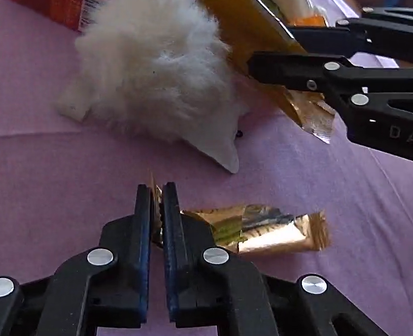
Let me check the distance from the crumpled gold foil wrapper seen at x=270, y=232 to the surface at x=345, y=222. [m] Round it. Number only.
Answer: 0.08
Let me check the distance from the surface at x=137, y=171 to the surface at x=379, y=72. [m] Round it. Number only.
Answer: 0.12
Let me check the distance from the surface at x=35, y=183 to the surface at x=30, y=43. [m] Round it. Number only.
Answer: 0.08
Let me check the distance from the surface at x=13, y=292 to the surface at x=268, y=72. [m] Round it. Number only.
Answer: 0.15
Where along the depth axis is the crumpled gold foil wrapper seen at x=270, y=232, counting from the camera, in m? Round it. Number only.
Answer: 0.15
Report the depth value at the surface at x=268, y=72. [m] Round it. Number only.
Answer: 0.16
Distance of the surface at x=13, y=292 from the lens, in m? Round it. Number only.
Answer: 0.06
